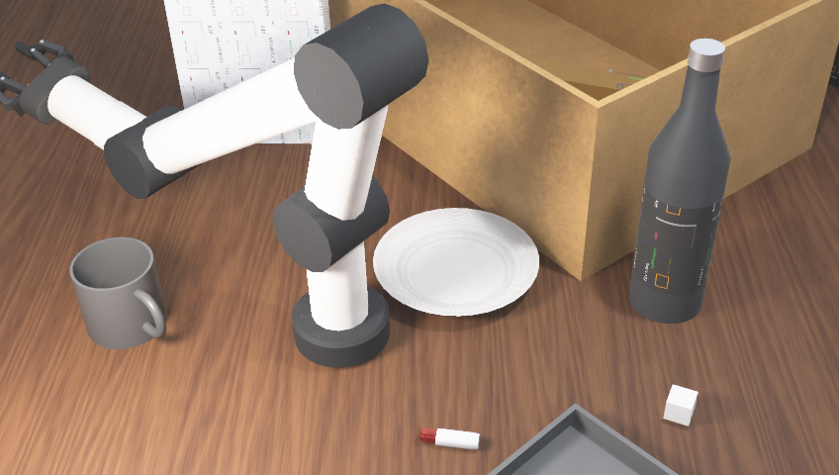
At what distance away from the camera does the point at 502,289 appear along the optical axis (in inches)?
45.06

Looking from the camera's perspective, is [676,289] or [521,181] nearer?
[676,289]

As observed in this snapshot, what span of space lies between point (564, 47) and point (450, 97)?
15.27 inches

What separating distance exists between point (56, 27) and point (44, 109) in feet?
1.524

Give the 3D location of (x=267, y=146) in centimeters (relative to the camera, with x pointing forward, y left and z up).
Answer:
(137.5, 19.4, 11.6)

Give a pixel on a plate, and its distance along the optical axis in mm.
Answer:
(456, 261), 1187 mm

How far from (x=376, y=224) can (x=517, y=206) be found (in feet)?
0.815

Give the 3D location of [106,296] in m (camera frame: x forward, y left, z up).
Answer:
(1.052, 0.306, -0.057)

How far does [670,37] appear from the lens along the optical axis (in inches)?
57.24

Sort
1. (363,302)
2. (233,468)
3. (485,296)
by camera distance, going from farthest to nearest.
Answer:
1. (485,296)
2. (363,302)
3. (233,468)

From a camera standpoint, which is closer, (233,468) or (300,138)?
(233,468)

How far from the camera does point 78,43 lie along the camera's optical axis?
1596 millimetres

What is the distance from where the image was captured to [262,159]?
135.3 cm

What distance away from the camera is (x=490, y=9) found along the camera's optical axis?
164.5 centimetres

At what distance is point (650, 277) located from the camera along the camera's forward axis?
108.4 centimetres

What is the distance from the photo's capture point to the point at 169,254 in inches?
47.74

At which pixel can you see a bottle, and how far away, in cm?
[682, 197], 100.8 cm

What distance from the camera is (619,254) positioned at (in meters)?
1.187

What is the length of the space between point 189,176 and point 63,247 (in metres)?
0.181
